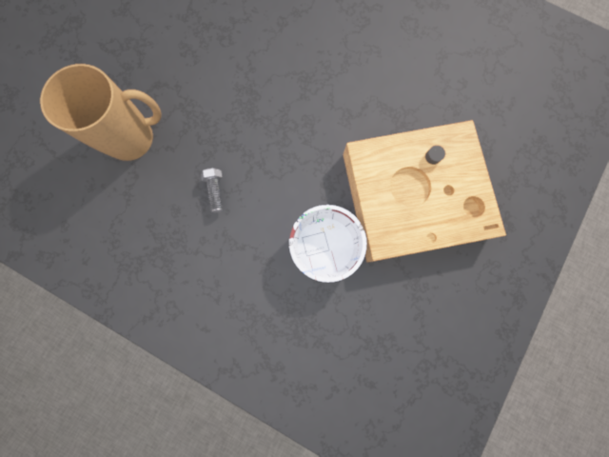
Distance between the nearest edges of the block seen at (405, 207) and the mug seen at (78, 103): 25.5 centimeters
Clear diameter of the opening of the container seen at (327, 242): 8.9 centimeters
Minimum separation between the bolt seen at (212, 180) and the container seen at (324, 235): 10.7 centimeters
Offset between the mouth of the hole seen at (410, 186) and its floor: 0.9 centimeters
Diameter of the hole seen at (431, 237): 1.3 centimeters
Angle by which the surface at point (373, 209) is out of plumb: 90°
